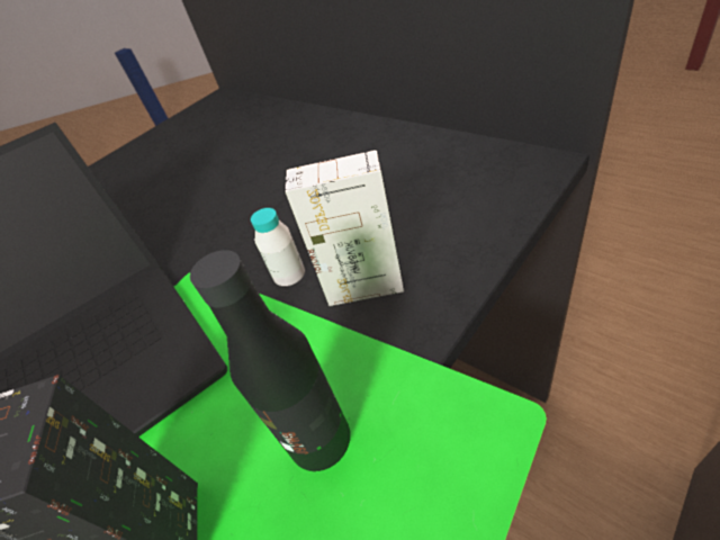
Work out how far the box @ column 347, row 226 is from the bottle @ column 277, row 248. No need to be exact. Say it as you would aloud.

twelve centimetres

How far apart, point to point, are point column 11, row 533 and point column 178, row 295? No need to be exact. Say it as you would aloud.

thirty-five centimetres

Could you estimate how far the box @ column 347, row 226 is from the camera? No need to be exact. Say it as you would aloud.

forty-four centimetres

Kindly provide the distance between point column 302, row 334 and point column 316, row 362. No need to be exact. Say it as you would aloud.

three centimetres

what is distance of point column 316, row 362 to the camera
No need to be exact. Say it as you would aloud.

thirty-three centimetres

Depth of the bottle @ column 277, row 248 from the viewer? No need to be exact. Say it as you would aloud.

fifty-two centimetres

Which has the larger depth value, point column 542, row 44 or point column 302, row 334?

point column 542, row 44

